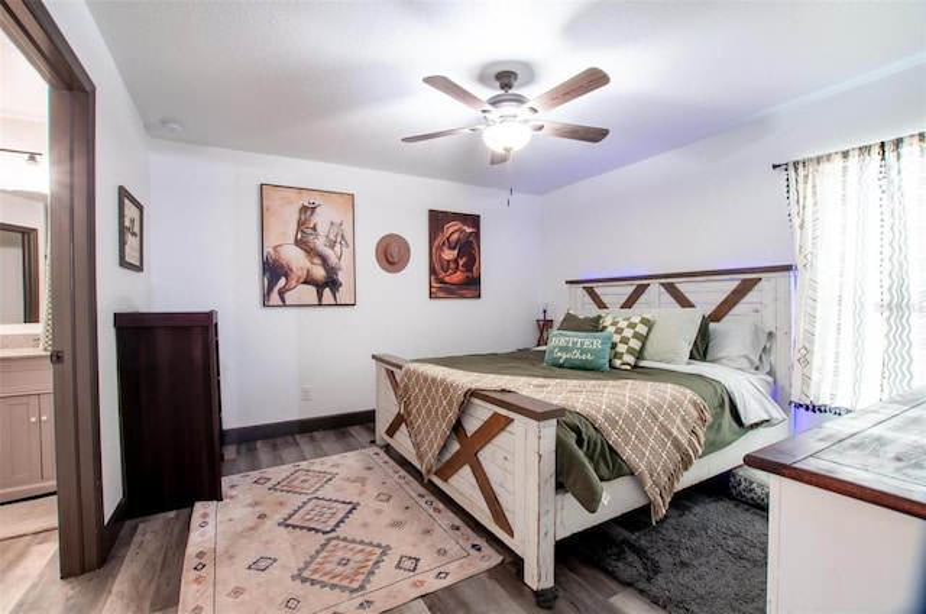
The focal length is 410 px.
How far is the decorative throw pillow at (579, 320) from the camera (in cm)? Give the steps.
Opposite edges: (560, 319), (601, 325)
Physical size ≈ 32.7 cm
Apparent size = √((601 − 560)² + (325 − 319)²) = 41 px
Distance from the camera = focal length × physical size ÷ apparent size = 410 × 32.7 ÷ 41 = 327.0 cm
